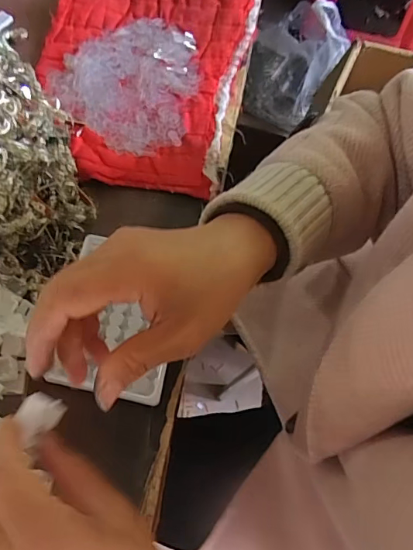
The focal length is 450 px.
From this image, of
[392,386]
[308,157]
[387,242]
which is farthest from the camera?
[308,157]

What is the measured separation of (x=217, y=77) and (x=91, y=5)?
17.9cm

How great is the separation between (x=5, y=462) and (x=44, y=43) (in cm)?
48.0

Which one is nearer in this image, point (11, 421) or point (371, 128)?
point (11, 421)

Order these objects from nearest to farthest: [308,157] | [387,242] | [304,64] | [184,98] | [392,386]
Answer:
[392,386] → [387,242] → [308,157] → [184,98] → [304,64]

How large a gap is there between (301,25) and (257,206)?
1.393 meters

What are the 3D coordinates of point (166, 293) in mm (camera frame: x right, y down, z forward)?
(-22, 10, 228)

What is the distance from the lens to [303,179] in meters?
0.307

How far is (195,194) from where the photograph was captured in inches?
17.34

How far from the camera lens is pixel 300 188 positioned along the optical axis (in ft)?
0.974

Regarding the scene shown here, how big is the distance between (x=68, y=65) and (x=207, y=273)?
1.211 ft

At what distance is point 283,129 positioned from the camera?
4.611 ft

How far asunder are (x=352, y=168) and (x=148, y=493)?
0.884 feet

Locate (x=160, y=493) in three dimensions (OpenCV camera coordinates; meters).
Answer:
(-0.037, 0.162, 0.328)

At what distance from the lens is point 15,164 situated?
352 millimetres

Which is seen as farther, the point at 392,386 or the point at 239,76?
the point at 239,76

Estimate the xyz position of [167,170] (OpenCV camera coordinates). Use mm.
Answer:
(-42, -102, 448)

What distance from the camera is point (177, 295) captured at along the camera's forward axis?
0.232 metres

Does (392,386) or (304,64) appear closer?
(392,386)

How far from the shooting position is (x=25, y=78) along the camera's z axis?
469mm

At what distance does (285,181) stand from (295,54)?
1.277 m

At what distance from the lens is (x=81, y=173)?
0.423 meters

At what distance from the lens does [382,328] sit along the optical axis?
0.244 meters
